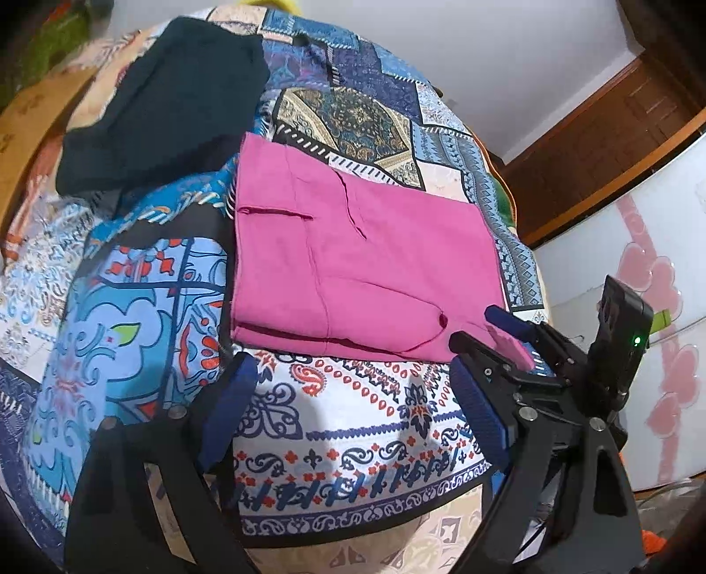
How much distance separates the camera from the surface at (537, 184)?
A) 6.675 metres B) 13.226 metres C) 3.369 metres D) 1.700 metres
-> D
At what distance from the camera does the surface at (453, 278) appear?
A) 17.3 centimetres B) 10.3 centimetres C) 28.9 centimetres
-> C
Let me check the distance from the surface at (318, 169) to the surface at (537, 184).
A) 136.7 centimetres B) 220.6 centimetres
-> B
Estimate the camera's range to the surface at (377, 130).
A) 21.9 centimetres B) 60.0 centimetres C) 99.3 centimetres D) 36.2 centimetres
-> D
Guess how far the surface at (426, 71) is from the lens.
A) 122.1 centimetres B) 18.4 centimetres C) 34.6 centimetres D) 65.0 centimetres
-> A
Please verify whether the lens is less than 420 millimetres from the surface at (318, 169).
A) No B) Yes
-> B
